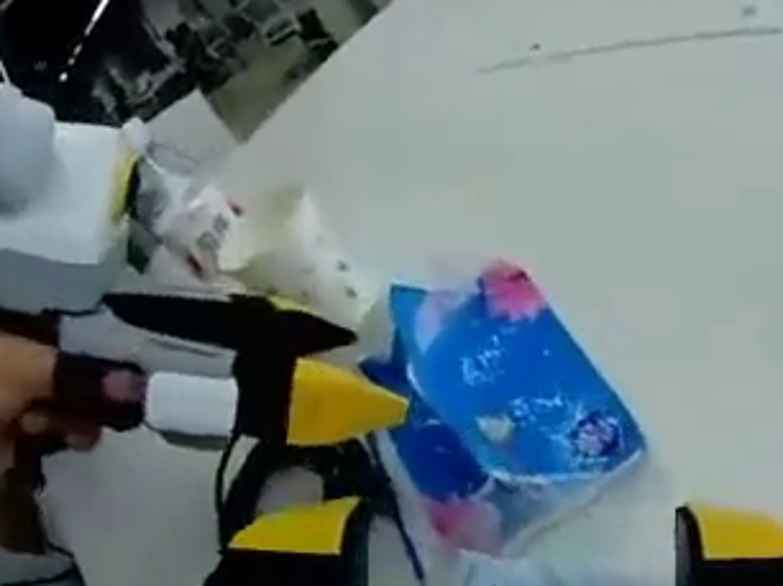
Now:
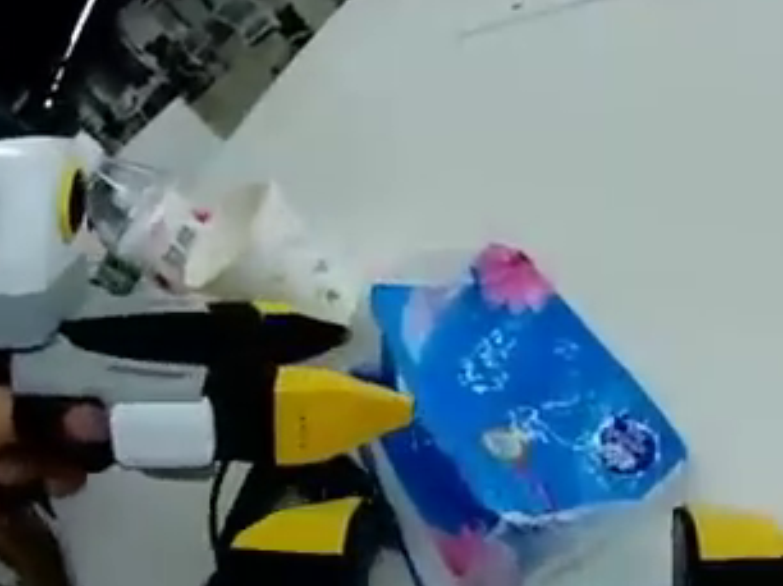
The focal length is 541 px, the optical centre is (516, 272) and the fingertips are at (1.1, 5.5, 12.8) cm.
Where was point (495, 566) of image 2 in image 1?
[480, 526]
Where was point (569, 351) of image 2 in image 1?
[555, 356]
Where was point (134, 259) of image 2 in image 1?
[168, 239]
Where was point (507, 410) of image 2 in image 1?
[499, 401]
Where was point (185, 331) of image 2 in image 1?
[215, 317]
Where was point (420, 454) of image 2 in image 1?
[420, 433]
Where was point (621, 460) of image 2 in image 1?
[590, 447]
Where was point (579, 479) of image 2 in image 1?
[555, 461]
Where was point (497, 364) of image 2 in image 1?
[494, 362]
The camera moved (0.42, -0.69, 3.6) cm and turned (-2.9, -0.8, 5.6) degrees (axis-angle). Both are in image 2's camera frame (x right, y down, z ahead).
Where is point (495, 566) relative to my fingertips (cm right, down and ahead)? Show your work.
Same point in image 1: (480, 526)
Lens distortion: too large to triangulate
Depth ≈ 14.6 cm
Right of the camera ≈ -0.6 cm
Down from the camera ≈ 8.9 cm
Offset = (right, down, depth) − fingertips = (-0.6, 8.9, 14.6) − (1.1, 5.5, 12.8) = (-1.7, 3.4, 1.8) cm
Would the fingertips close on that exact spot? no
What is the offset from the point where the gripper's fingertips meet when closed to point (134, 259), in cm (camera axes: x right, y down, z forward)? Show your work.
Same point in image 1: (168, 239)
Lens distortion: too large to triangulate
Depth ≈ 25.3 cm
Right of the camera ≈ -21.9 cm
Down from the camera ≈ -0.7 cm
Offset = (right, down, depth) − fingertips = (-21.9, -0.7, 25.3) − (1.1, 5.5, 12.8) = (-23.0, -6.2, 12.5) cm
Would the fingertips close on that exact spot? no
